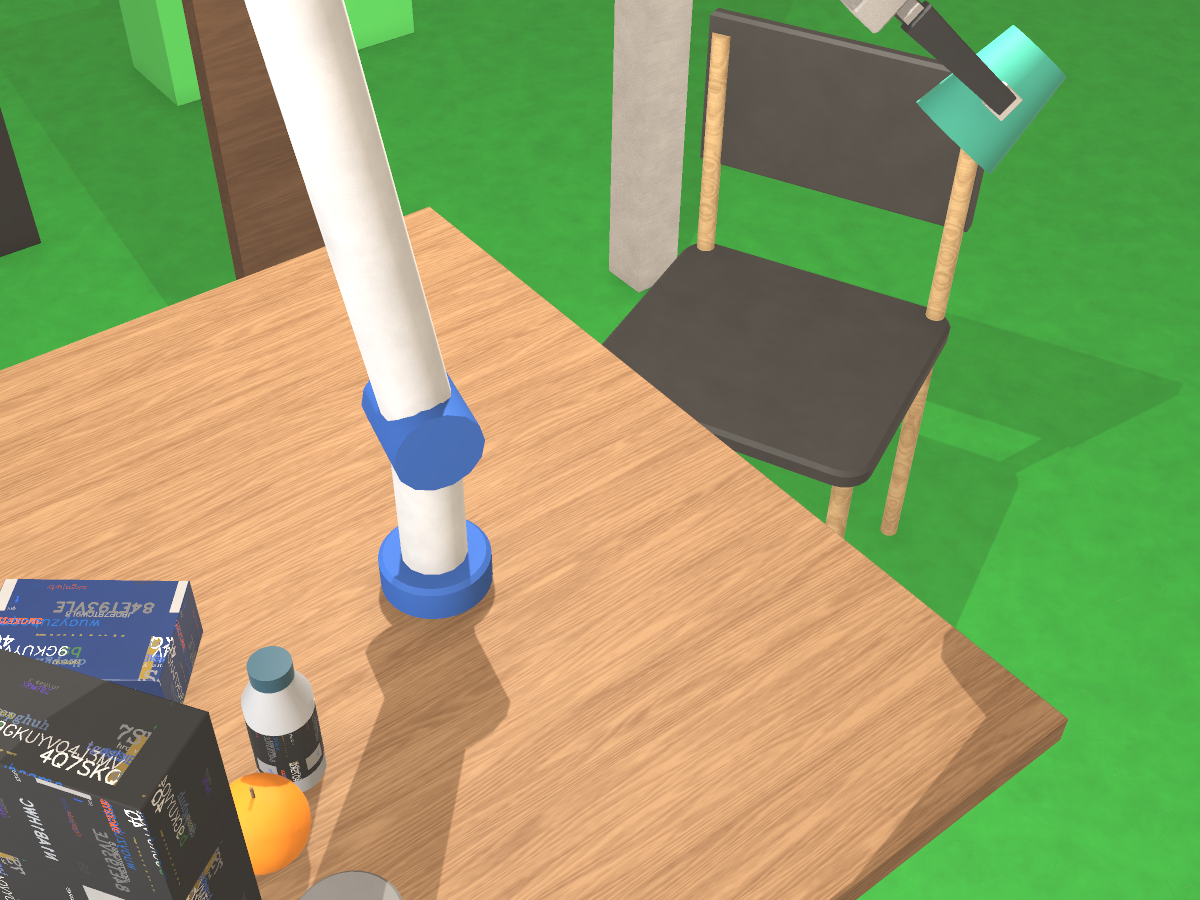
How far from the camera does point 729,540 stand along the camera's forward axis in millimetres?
1187

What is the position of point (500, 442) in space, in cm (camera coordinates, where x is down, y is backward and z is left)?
(-0.7, -127.5, 9.1)

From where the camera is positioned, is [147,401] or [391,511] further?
[147,401]

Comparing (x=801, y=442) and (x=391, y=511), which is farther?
(x=801, y=442)

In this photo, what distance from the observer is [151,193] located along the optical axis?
3.18 m

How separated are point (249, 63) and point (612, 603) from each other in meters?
1.25

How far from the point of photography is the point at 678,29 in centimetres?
256.9

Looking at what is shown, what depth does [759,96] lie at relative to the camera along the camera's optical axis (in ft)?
6.63

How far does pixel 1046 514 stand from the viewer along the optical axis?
96.35 inches

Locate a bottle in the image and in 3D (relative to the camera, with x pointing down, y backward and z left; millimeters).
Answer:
(282,719), at (181, -939, 213)

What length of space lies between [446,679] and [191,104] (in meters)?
2.78

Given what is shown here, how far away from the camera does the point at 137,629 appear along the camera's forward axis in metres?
1.03

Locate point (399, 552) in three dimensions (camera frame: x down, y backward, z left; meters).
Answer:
(0.082, -1.123, 0.161)

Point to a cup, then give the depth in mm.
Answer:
(976, 117), 1047 mm

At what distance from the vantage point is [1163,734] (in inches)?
82.72

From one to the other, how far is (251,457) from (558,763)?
43.1 centimetres

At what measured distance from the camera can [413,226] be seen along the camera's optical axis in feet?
5.04

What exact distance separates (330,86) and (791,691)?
562 millimetres

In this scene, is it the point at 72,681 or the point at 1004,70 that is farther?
the point at 1004,70
